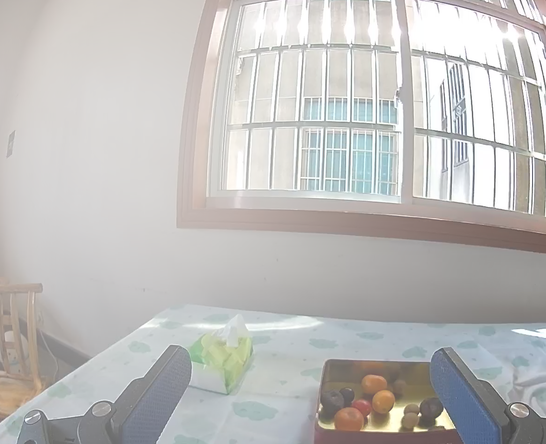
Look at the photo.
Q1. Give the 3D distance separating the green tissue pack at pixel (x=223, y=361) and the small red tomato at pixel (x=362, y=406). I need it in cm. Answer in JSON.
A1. {"value_cm": 23.1}

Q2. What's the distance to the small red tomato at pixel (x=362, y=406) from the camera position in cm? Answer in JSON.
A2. {"value_cm": 32.9}

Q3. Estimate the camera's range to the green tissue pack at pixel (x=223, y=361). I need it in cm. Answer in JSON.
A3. {"value_cm": 42.0}

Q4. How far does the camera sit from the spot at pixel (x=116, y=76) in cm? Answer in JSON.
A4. {"value_cm": 107.1}

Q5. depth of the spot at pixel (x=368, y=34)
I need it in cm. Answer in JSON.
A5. {"value_cm": 97.1}

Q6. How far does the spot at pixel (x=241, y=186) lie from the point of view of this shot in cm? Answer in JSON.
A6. {"value_cm": 113.7}

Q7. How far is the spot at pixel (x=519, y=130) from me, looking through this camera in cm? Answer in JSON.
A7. {"value_cm": 81.6}

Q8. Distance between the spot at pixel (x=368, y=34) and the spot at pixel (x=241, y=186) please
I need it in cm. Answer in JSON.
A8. {"value_cm": 84.0}

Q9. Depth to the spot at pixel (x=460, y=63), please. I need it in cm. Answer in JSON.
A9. {"value_cm": 87.0}

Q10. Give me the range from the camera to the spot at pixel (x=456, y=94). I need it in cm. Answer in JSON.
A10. {"value_cm": 89.4}

